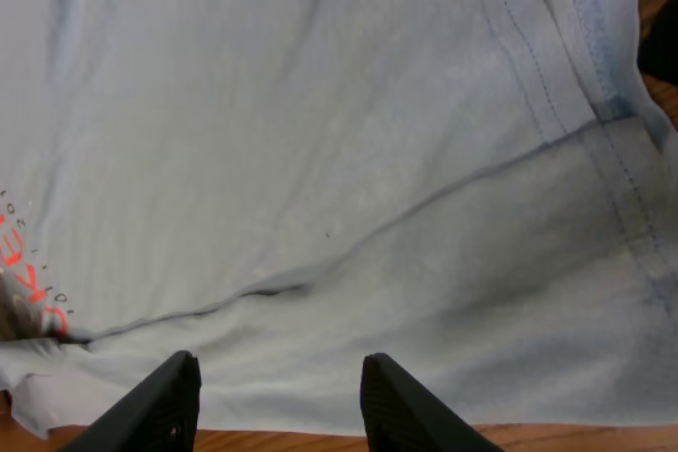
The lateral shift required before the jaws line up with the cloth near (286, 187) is 0.3 centimeters right.
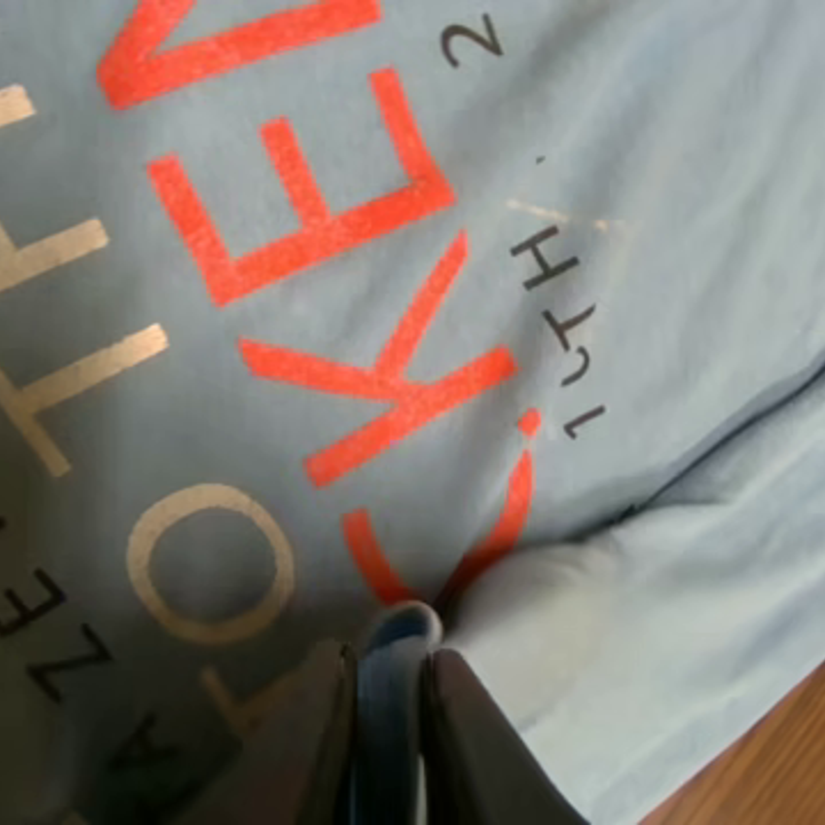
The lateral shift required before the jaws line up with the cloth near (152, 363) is 4.6 centimeters left.
